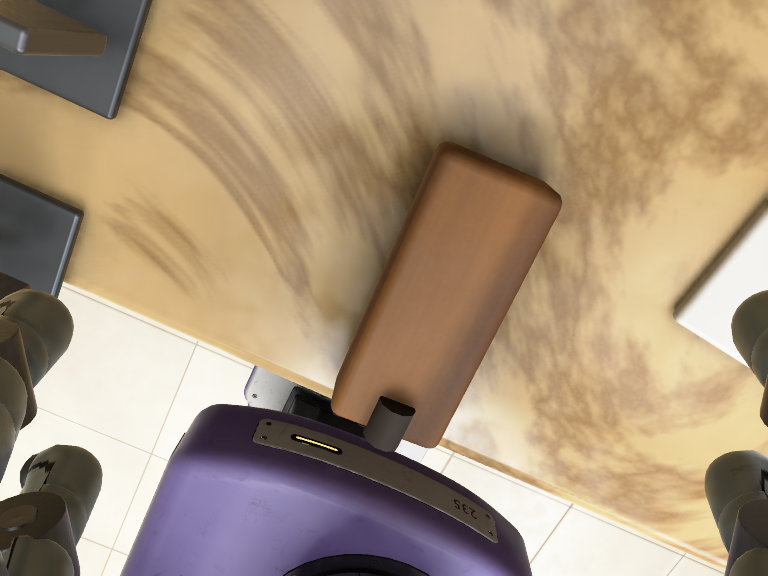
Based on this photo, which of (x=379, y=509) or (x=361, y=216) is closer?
(x=361, y=216)

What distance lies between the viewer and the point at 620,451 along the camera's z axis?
0.299m

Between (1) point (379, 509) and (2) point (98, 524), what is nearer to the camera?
(1) point (379, 509)

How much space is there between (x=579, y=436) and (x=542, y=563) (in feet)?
4.420

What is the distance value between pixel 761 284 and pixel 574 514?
1.309 m

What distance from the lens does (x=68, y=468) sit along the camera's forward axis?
13.3cm

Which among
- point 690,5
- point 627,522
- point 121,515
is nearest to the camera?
point 690,5

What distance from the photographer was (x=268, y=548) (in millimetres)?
447

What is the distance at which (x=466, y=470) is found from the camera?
4.602 feet

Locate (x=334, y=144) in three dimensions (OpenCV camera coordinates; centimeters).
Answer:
(-2.0, -5.8, 25.5)

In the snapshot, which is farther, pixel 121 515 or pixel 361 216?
pixel 121 515

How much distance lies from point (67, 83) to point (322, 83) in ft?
0.324

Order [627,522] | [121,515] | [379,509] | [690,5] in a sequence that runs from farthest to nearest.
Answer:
[121,515]
[379,509]
[627,522]
[690,5]

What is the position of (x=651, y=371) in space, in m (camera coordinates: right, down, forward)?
(0.120, 0.038, 0.284)

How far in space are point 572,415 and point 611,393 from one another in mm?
20

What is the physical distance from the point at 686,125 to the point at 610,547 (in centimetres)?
143.9

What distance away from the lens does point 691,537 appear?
1.030 ft

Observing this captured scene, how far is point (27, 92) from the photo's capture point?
0.253 metres

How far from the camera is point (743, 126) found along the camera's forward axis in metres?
0.247

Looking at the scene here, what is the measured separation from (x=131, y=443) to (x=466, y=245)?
53.75 inches

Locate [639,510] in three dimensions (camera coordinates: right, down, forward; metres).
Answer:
(0.125, 0.109, 0.310)

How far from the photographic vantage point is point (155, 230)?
270mm

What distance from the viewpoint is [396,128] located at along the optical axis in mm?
252
